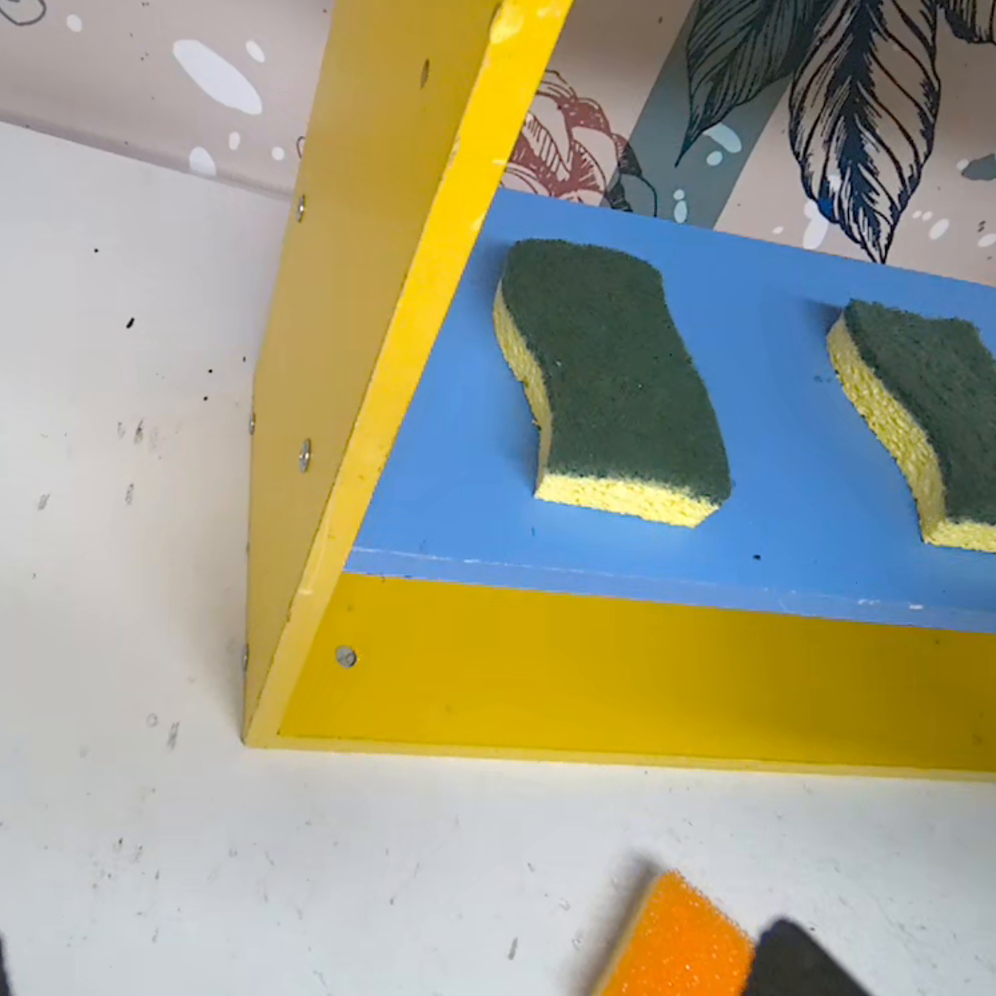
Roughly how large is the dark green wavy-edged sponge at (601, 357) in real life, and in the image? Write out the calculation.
Real size ≈ 11.1 cm
Edges: (573, 243), (642, 517)
Size in the image = √((642 − 573)² + (517 − 243)²) = 283 px
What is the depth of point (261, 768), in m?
0.377
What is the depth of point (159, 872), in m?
0.344
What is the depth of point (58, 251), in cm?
53.1
